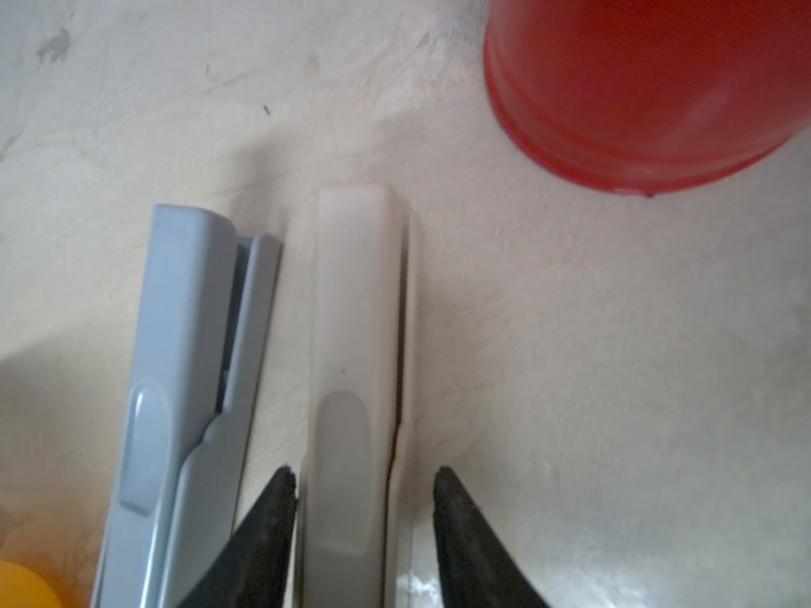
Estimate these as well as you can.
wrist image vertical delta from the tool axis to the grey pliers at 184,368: 2.9 centimeters up.
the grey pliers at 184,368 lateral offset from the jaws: 5.2 centimeters to the left.
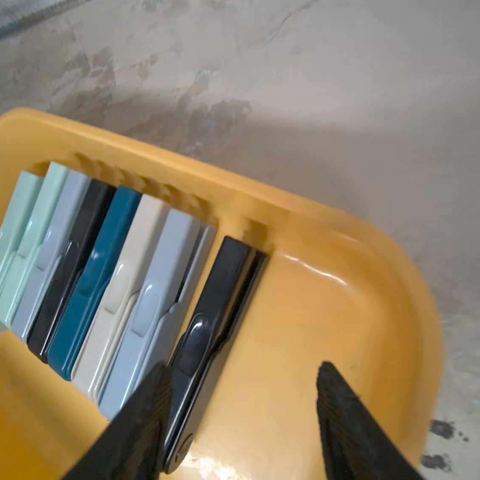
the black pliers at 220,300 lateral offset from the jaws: 1.6 centimeters to the left.
